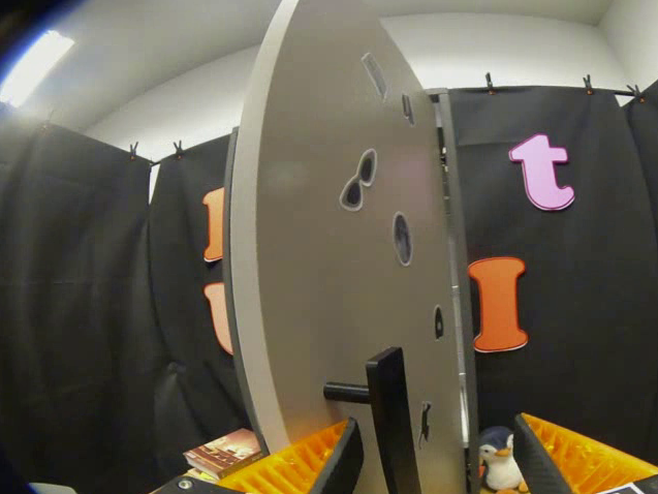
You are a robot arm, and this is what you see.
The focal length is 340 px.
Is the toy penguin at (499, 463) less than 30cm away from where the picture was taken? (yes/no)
no
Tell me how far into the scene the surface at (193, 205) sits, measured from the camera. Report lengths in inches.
50.7in
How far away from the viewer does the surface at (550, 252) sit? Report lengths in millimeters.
817mm
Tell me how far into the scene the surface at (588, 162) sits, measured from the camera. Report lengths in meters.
0.796m
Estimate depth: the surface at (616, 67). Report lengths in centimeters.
110.8cm
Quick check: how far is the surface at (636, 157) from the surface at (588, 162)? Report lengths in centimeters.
20.2cm
